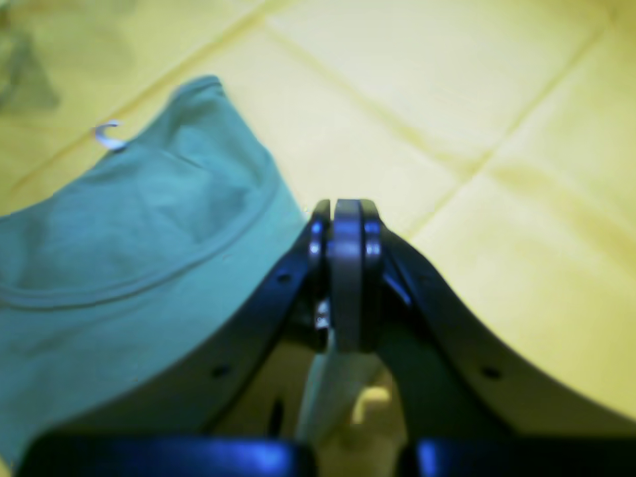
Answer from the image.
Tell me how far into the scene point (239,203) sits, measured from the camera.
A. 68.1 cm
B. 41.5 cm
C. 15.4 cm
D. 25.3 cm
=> D
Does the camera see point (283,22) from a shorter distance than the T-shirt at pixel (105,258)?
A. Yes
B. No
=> B
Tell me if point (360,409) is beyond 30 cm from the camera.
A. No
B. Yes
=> A
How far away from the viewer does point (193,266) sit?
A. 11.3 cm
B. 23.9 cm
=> B
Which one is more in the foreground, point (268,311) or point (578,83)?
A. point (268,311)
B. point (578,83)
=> A
